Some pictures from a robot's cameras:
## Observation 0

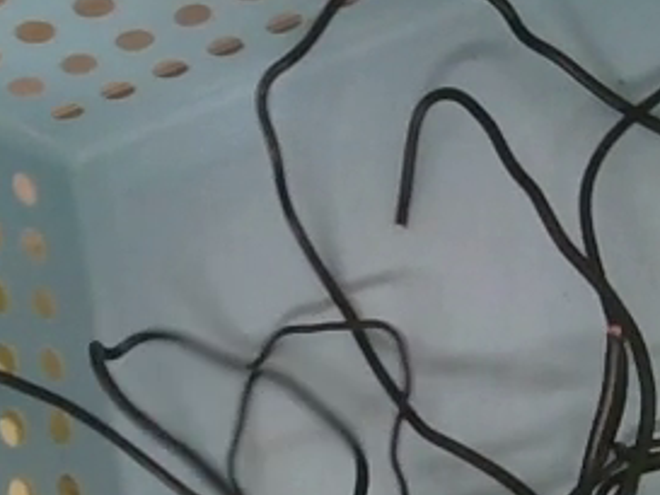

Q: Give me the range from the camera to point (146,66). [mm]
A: 214
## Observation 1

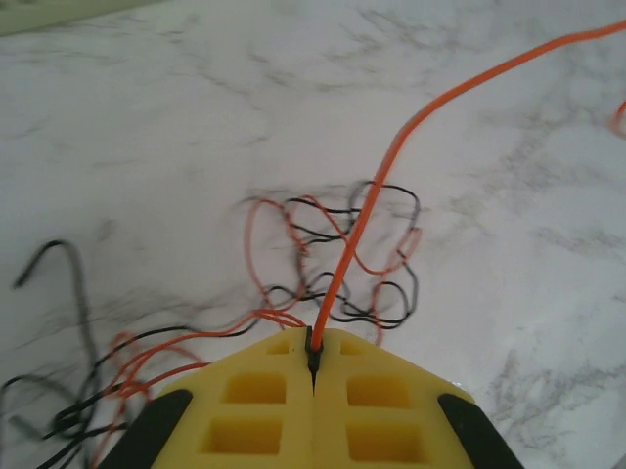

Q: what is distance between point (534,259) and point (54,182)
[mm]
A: 316
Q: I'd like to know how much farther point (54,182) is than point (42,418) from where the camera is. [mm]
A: 28
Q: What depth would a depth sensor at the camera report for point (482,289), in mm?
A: 259
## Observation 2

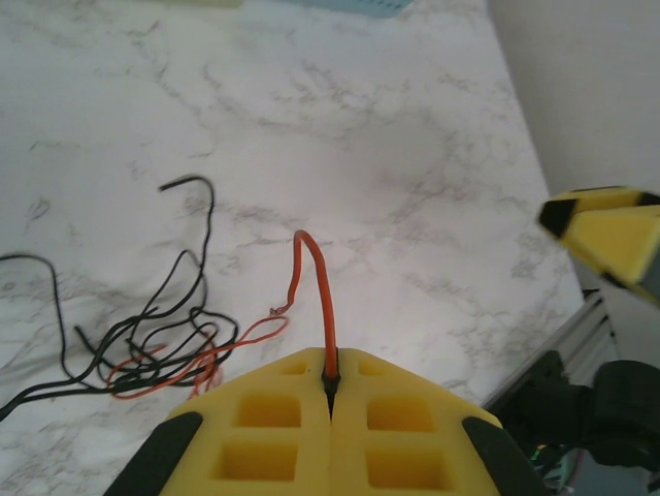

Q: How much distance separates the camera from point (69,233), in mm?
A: 228
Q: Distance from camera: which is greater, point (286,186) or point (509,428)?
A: point (509,428)
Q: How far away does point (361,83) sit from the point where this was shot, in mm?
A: 406
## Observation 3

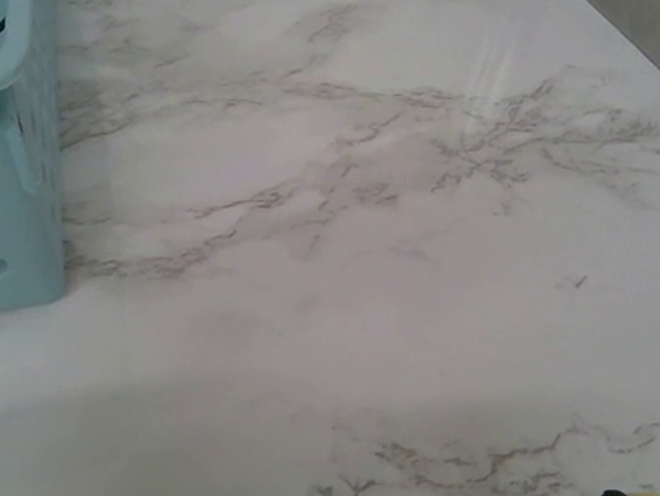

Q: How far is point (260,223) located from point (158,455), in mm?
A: 87
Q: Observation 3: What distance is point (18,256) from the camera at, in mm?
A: 163
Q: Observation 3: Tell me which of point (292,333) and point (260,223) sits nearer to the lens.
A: point (292,333)
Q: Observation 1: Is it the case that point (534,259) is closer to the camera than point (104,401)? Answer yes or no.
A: no
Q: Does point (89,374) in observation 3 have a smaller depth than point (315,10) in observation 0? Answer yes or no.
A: yes
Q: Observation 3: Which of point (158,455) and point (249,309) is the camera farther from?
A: point (249,309)
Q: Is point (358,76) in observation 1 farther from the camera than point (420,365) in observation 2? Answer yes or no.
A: no
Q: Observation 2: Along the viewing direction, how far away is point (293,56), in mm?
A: 358
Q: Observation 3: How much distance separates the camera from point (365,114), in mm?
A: 262
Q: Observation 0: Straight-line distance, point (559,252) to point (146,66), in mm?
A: 99
